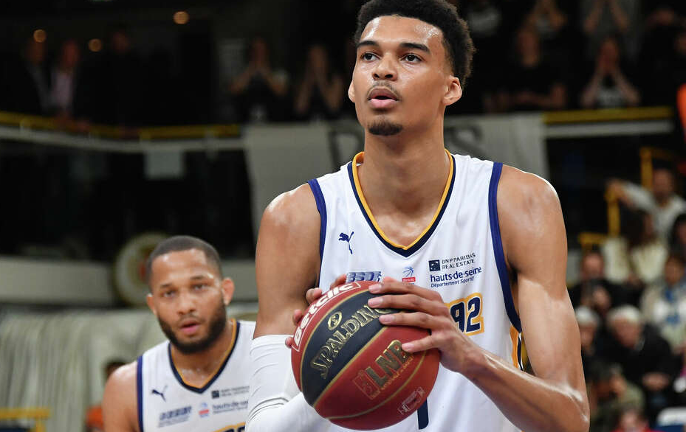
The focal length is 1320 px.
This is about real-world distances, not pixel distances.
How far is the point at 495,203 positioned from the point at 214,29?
15.8 meters

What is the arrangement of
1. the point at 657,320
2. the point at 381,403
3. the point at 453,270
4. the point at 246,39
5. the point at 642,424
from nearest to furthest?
the point at 381,403 → the point at 453,270 → the point at 642,424 → the point at 657,320 → the point at 246,39

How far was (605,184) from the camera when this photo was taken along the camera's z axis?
45.1ft

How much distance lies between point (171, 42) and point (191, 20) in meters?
0.44

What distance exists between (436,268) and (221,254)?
38.2 ft

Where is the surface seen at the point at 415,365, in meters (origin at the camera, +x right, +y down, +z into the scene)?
(0.18, 0.37, 3.23)

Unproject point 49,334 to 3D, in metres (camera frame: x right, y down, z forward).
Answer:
(-3.32, 1.34, 14.99)

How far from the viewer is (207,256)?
5.79 meters

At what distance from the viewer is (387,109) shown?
383 cm

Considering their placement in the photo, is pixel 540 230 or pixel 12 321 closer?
pixel 540 230

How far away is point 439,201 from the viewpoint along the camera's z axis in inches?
157

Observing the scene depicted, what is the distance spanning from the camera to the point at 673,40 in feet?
45.8

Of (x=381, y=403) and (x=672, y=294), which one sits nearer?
(x=381, y=403)

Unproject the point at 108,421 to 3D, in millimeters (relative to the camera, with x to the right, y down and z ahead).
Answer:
(-1028, 904, 5809)

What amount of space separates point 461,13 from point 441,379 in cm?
1157

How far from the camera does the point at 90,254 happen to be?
52.1 feet

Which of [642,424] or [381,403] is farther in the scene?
[642,424]

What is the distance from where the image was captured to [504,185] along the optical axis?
3936 mm

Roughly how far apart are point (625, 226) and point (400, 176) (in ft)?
29.9

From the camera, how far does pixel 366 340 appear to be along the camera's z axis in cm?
323

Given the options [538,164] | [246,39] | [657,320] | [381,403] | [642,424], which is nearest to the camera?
[381,403]

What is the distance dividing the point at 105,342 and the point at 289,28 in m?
6.20

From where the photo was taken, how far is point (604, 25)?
1474cm
